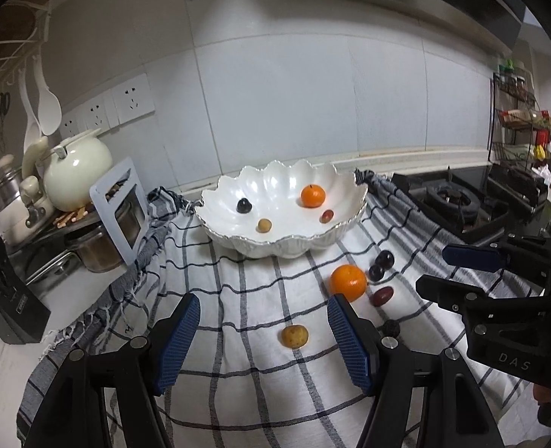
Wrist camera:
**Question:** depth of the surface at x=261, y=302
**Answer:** 27.7 cm

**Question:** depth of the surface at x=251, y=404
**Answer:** 16.8 cm

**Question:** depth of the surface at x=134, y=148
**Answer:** 42.5 cm

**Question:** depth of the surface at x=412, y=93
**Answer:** 47.8 cm

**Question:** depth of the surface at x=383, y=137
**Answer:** 53.7 cm

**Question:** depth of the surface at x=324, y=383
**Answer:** 18.1 cm

